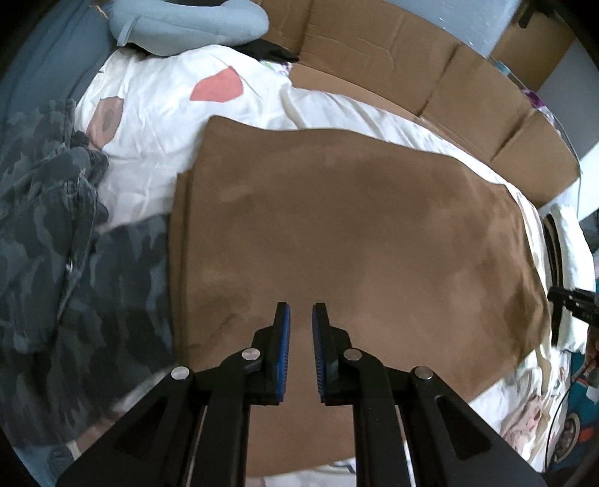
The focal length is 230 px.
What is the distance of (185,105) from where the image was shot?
202mm

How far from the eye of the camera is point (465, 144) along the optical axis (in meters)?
0.354

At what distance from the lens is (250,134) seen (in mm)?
218

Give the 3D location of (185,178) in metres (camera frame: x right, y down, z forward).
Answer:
(-0.103, -0.066, 0.182)

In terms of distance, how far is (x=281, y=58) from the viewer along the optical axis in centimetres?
28.1

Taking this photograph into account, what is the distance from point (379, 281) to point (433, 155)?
208mm

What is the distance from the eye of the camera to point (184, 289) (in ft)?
0.505

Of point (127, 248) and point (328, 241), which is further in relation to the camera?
point (328, 241)

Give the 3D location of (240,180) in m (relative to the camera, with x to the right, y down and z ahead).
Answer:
(-0.053, -0.065, 0.199)

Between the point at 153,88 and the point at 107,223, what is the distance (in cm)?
17.5

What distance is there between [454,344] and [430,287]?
68 millimetres

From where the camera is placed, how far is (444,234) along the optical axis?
22.8cm

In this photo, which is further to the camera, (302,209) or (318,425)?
(302,209)

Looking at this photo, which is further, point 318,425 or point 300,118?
point 300,118

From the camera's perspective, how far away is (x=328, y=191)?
0.216 meters

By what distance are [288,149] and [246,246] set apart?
0.113 meters

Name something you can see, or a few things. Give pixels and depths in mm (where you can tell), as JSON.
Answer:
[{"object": "blue-grey neck pillow", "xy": [187, 22]}, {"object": "brown cloth", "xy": [355, 224], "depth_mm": 211}, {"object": "grey camouflage garment", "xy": [48, 243]}, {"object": "white patterned bedsheet", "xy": [157, 97], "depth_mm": 190}]

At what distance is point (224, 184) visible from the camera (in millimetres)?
192
